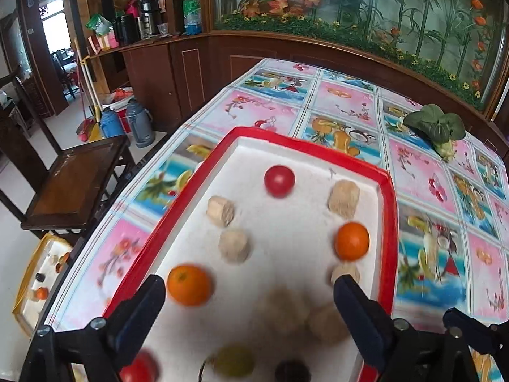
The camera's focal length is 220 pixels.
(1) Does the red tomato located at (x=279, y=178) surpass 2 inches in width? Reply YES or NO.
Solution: NO
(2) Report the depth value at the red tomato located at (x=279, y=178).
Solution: 8.3 inches
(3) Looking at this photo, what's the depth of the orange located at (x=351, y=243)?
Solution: 6.5 inches
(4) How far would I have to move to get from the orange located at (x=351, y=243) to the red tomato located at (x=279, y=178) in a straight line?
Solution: 3.6 inches
